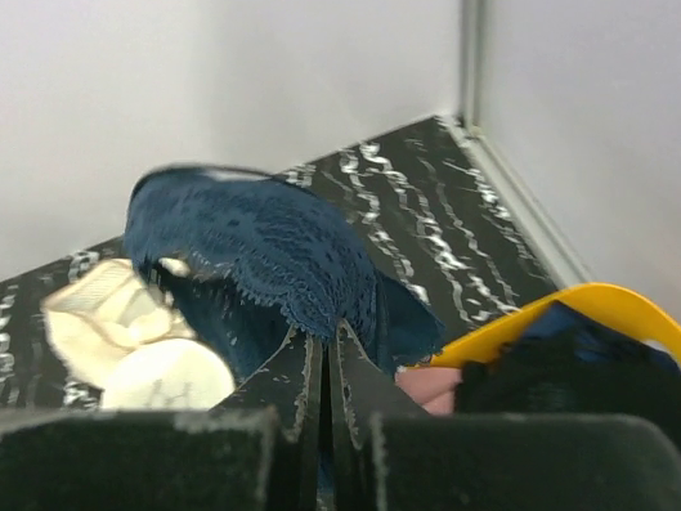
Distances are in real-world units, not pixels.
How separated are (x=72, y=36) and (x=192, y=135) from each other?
0.186 metres

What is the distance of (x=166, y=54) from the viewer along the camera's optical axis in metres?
0.588

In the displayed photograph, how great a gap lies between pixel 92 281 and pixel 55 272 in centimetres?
13.7

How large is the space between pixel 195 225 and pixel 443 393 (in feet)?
1.123

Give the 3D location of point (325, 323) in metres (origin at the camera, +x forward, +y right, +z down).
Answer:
(0.131, -0.004, 0.018)

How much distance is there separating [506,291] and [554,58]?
263 mm

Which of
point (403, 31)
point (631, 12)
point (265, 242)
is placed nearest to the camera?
point (265, 242)

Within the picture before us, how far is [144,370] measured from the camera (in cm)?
61.2

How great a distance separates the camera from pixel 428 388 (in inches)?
17.60

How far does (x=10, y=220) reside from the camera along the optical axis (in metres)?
0.694

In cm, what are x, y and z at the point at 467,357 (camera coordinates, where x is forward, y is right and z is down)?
(46.1, 11.6, 9.3)

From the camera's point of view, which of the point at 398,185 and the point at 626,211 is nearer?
the point at 626,211

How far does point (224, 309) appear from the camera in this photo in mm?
165

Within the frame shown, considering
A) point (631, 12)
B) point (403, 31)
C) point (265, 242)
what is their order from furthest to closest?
point (403, 31) → point (631, 12) → point (265, 242)

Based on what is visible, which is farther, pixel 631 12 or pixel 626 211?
pixel 626 211

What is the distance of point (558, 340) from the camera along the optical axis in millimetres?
433

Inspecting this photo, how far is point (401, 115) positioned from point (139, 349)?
501 mm

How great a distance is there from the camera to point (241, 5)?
57.4cm

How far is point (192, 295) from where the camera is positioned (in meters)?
0.171

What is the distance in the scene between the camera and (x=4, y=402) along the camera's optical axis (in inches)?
25.53

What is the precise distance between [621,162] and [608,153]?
0.020 m

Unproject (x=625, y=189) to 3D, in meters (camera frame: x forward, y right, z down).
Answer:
(0.509, 0.286, -0.066)

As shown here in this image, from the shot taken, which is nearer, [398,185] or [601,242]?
[601,242]
